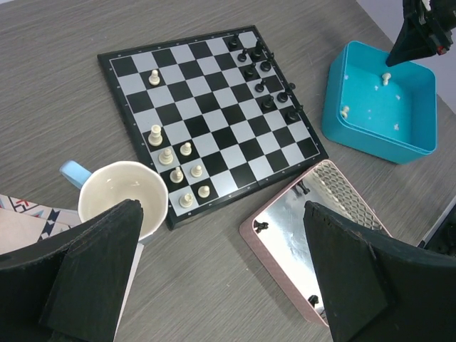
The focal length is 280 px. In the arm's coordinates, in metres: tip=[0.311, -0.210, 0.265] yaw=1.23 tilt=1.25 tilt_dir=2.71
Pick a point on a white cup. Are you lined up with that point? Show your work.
White cup: pixel (121, 181)
Spot straight below the gripper: (178, 249)
Gap right in the image ~ -0.072 m
Gap up in the image ~ 0.062 m
Image right, in the arm's axes = (cos(yaw), sin(yaw)) = (cos(1.23), sin(1.23)) = (0.334, 0.942)
Image up, in the arm's axes = (-sin(yaw), cos(yaw)) = (-0.942, 0.334)
Move = gap right * image right + gap up * image up = -0.072 * (0.334, 0.942) + 0.062 * (-0.942, 0.334) = (-0.082, -0.047) m
Goal = tip + move = (0.311, -0.210) + (-0.082, -0.047) = (0.229, -0.257) m
Distance to move = sqrt((-0.082)**2 + (-0.047)**2) = 0.095 m
Lined up (within 0.02 m)? 0.095 >= 0.02, so no
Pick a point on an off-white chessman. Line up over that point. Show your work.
Off-white chessman: pixel (155, 139)
Spot straight below the gripper: (178, 249)
Gap right in the image ~ -0.042 m
Gap up in the image ~ 0.143 m
Image right, in the arm's axes = (cos(yaw), sin(yaw)) = (cos(1.23), sin(1.23)) = (0.334, 0.942)
Image up, in the arm's axes = (-sin(yaw), cos(yaw)) = (-0.942, 0.334)
Move = gap right * image right + gap up * image up = -0.042 * (0.334, 0.942) + 0.143 * (-0.942, 0.334) = (-0.149, 0.008) m
Goal = tip + move = (0.311, -0.210) + (-0.149, 0.008) = (0.162, -0.202) m
Distance to move = sqrt((-0.149)**2 + 0.008**2) = 0.149 m
Lined up before the move (within 0.02 m)? 0.149 >= 0.02, so no
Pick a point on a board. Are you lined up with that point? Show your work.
Board: pixel (204, 103)
Spot straight below the gripper: (178, 249)
Gap right in the image ~ 0.027 m
Gap up in the image ~ 0.218 m
Image right, in the arm's axes = (cos(yaw), sin(yaw)) = (cos(1.23), sin(1.23)) = (0.334, 0.942)
Image up, in the arm's axes = (-sin(yaw), cos(yaw)) = (-0.942, 0.334)
Move = gap right * image right + gap up * image up = 0.027 * (0.334, 0.942) + 0.218 * (-0.942, 0.334) = (-0.196, 0.098) m
Goal = tip + move = (0.311, -0.210) + (-0.196, 0.098) = (0.115, -0.112) m
Distance to move = sqrt((-0.196)**2 + 0.098**2) = 0.219 m
Lined up (within 0.02 m)? 0.219 >= 0.02, so no
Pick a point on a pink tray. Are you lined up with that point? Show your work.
Pink tray: pixel (281, 247)
Spot straight below the gripper: (178, 249)
Gap right in the image ~ 0.149 m
Gap up in the image ~ 0.006 m
Image right, in the arm's axes = (cos(yaw), sin(yaw)) = (cos(1.23), sin(1.23)) = (0.334, 0.942)
Image up, in the arm's axes = (-sin(yaw), cos(yaw)) = (-0.942, 0.334)
Move = gap right * image right + gap up * image up = 0.149 * (0.334, 0.942) + 0.006 * (-0.942, 0.334) = (0.044, 0.142) m
Goal = tip + move = (0.311, -0.210) + (0.044, 0.142) = (0.355, -0.068) m
Distance to move = sqrt(0.044**2 + 0.142**2) = 0.149 m
Lined up (within 0.02 m)? 0.149 >= 0.02, so no
